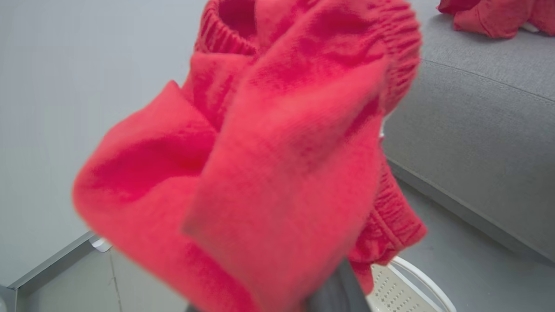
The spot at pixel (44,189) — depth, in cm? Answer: 45.9cm
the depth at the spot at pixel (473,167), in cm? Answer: 34.0cm
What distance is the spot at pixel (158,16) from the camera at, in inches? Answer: 17.0in
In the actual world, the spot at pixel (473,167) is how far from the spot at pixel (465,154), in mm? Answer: 25mm
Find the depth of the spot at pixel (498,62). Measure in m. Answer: 0.288m
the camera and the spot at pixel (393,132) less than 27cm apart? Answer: no
